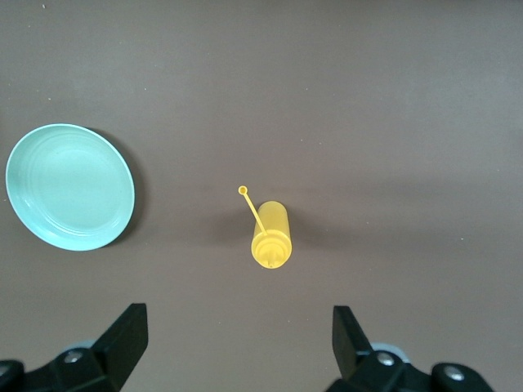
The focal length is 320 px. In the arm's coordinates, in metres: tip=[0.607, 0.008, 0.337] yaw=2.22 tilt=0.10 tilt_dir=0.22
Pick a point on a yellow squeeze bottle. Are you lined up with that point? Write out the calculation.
Yellow squeeze bottle: at (271, 248)
Going straight down, the gripper lands at: (262, 191)
Error right in the image ≈ 0.014 m
Error up in the image ≈ -0.037 m
Image right, in the arm's axes = (cos(yaw), sin(yaw)) = (cos(2.22), sin(2.22)) = (-0.605, 0.797)
Image up, in the arm's axes = (-sin(yaw), cos(yaw)) = (-0.797, -0.605)
Move = error right × image right + error up × image up = 0.014 × (-0.605, 0.797) + (-0.037) × (-0.797, -0.605) = (0.021, 0.034) m
Target = tip + move = (0.607, 0.008) + (0.021, 0.034) = (0.628, 0.042) m
Distance to move = √(0.021² + 0.034²) = 0.040 m
Lined up (within 0.02 m)? 0.040 ≥ 0.02, so no
